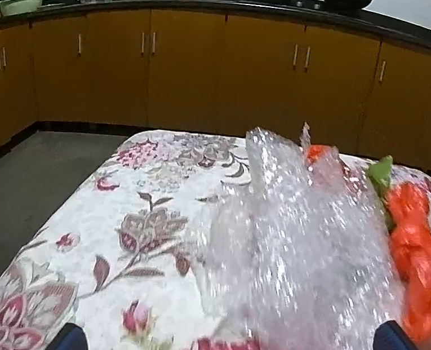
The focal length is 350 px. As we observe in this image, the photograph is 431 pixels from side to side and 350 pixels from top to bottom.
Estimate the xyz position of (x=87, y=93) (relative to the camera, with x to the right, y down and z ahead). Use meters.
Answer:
(-0.719, -0.478, 1.828)

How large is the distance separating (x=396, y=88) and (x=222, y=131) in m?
0.93

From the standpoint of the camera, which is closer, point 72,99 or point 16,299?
point 16,299

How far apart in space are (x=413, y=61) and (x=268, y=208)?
164.4 cm

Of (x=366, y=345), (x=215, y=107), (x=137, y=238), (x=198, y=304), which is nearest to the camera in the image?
(x=366, y=345)

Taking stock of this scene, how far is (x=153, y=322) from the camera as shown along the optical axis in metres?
0.25

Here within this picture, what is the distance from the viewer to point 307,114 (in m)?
1.70

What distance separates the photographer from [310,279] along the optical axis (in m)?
0.22

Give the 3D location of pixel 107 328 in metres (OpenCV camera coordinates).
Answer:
(-0.085, 0.115, 0.237)

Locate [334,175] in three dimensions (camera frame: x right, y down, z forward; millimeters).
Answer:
(105, -2, 295)

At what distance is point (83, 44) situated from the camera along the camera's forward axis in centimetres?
170.4

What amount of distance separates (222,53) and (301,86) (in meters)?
0.41

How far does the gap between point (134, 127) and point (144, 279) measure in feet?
5.64

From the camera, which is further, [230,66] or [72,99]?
[72,99]

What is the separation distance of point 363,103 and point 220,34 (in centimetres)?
78.0

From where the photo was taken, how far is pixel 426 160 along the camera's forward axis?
65.70 inches

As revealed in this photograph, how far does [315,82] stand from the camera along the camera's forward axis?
1.62 metres

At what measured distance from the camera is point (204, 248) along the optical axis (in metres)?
0.33

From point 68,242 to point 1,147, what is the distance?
1.78 m

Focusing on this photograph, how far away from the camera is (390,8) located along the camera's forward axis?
5.982 ft

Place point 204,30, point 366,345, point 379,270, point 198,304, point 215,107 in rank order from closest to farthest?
point 366,345
point 379,270
point 198,304
point 204,30
point 215,107

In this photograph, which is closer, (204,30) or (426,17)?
(204,30)

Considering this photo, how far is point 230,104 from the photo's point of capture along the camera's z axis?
1743 mm
